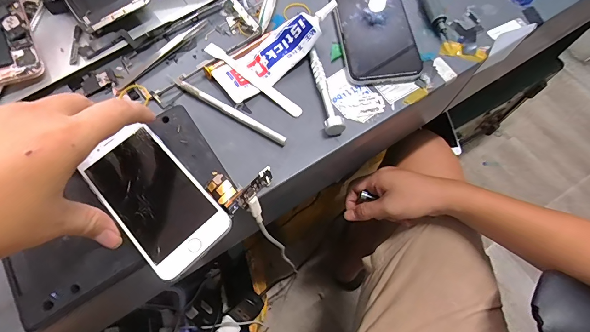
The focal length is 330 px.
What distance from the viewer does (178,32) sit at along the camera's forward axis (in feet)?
1.156

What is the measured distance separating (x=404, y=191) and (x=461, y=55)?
0.186 m

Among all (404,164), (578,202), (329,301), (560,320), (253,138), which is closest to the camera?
(253,138)

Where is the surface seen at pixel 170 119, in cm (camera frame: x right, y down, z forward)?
(-11.4, -4.3, 29.5)

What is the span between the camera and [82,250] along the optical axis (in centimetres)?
24.9

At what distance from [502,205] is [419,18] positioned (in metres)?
0.250

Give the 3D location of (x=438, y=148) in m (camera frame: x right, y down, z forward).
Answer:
(0.233, -0.029, 0.554)

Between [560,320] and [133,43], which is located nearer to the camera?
[133,43]

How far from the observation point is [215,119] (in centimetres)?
31.7

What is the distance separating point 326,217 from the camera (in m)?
0.931

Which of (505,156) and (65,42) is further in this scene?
(505,156)

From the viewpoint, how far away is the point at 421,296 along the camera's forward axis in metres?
0.461

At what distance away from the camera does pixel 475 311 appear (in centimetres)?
44.7

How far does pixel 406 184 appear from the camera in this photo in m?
0.462

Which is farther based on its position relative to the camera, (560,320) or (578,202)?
(578,202)

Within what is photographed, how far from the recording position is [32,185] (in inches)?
6.58

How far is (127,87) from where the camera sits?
0.322 m

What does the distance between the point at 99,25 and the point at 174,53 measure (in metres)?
0.075

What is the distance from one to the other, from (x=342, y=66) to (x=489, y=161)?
3.154 feet

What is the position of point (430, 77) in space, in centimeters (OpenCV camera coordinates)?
(13.4, -8.8, 33.4)

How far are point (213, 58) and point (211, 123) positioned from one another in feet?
0.233

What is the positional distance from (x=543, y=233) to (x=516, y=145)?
2.739 feet

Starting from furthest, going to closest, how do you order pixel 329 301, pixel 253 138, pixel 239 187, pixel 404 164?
pixel 329 301 > pixel 404 164 > pixel 253 138 > pixel 239 187
